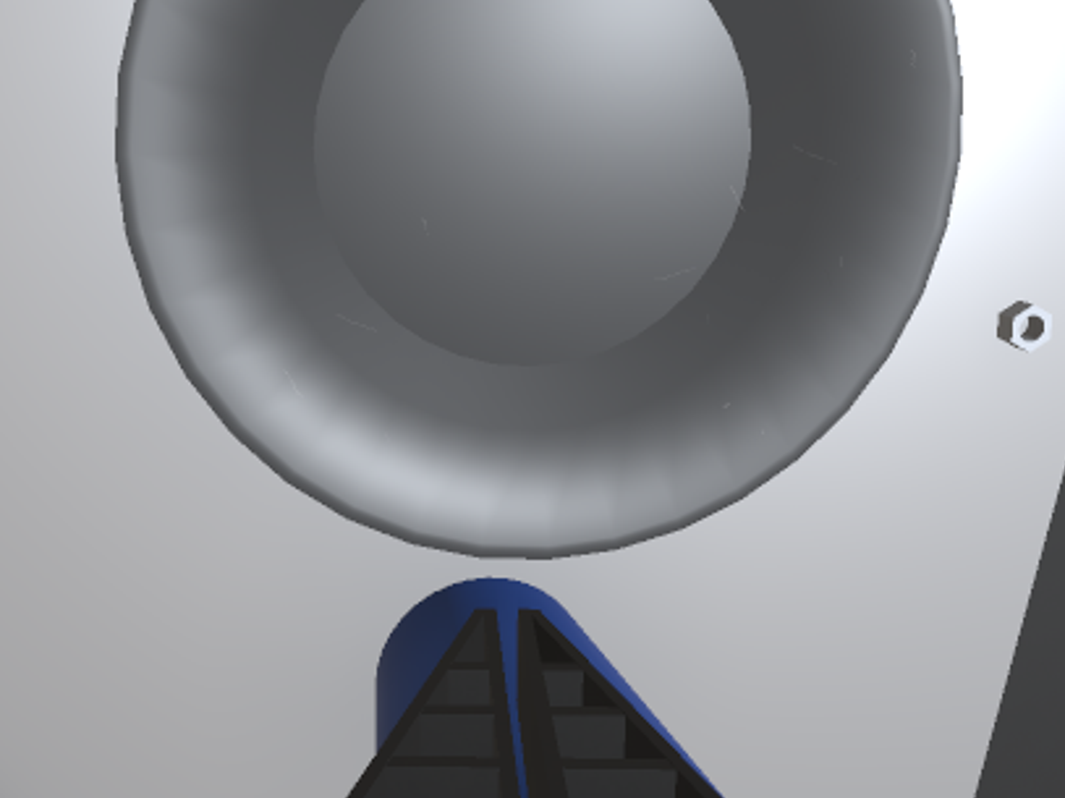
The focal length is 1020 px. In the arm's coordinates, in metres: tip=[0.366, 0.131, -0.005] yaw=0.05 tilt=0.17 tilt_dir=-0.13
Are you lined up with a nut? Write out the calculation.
Nut: at (1034, 328)
Going straight down, the gripper lands at: (443, 504)
Error right in the picture ≈ 0.140 m
Error up in the picture ≈ 0.028 m
Picture right, in the arm's axes = (cos(yaw), sin(yaw)) = (cos(0.05), sin(0.05)) = (0.999, 0.050)
Picture up, in the arm's axes = (-sin(yaw), cos(yaw)) = (-0.050, 0.999)
Move = error right × picture right + error up × picture up = 0.140 × (0.999, 0.050) + 0.028 × (-0.050, 0.999) = (0.138, 0.035) m
Target = tip + move = (0.366, 0.131) + (0.138, 0.035) = (0.504, 0.166) m
Length of the move = √(0.138² + 0.035²) = 0.142 m
Lined up (within 0.02 m)? 0.142 ≥ 0.02, so no
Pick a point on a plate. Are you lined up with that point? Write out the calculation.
Plate: at (540, 119)
Going straight down, the gripper lands at: (443, 504)
Error right in the picture ≈ 0.022 m
Error up in the picture ≈ 0.076 m
Picture right, in the arm's axes = (cos(yaw), sin(yaw)) = (cos(0.05), sin(0.05)) = (0.999, 0.050)
Picture up, in the arm's axes = (-sin(yaw), cos(yaw)) = (-0.050, 0.999)
Move = error right × picture right + error up × picture up = 0.022 × (0.999, 0.050) + 0.076 × (-0.050, 0.999) = (0.018, 0.077) m
Target = tip + move = (0.366, 0.131) + (0.018, 0.077) = (0.384, 0.208) m
Length of the move = √(0.018² + 0.077²) = 0.079 m
Lined up (within 0.02 m)? 0.079 ≥ 0.02, so no
